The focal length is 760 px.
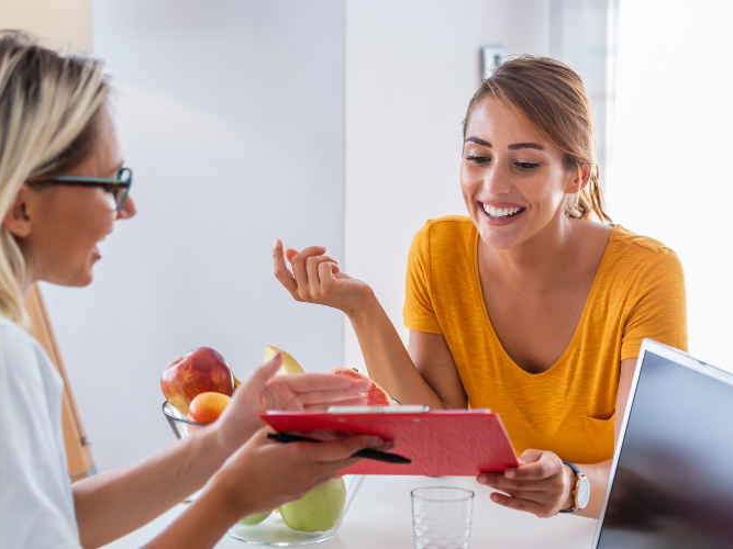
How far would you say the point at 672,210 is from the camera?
3147mm

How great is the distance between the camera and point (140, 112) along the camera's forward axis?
2.40 meters

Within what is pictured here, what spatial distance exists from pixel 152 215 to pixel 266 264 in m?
0.45

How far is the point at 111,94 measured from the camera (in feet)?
2.86

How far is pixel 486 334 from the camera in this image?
1543 mm

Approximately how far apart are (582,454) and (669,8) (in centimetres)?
225

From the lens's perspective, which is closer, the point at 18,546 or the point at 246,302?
the point at 18,546

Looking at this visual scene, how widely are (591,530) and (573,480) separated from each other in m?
0.07

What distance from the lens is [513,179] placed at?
4.57ft

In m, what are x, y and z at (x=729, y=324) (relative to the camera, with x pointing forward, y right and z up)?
(3.03, 1.42, -0.20)

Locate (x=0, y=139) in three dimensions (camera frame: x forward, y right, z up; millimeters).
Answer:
(724, -357, 131)

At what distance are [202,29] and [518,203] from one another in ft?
4.28

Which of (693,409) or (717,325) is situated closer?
(693,409)

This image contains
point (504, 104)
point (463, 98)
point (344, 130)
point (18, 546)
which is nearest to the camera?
point (18, 546)

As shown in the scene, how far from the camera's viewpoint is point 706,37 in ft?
9.74

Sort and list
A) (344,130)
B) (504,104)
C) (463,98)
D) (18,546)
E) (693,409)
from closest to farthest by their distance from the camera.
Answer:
(18,546) < (693,409) < (504,104) < (344,130) < (463,98)

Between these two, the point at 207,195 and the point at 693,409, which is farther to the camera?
the point at 207,195

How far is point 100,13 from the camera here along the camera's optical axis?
2413 millimetres

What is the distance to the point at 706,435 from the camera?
0.76 m

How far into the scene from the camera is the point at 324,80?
85.2 inches

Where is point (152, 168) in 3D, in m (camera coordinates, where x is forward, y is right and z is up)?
(2.40, -0.69, 0.34)

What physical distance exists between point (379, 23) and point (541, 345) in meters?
1.23

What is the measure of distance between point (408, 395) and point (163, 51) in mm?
1438
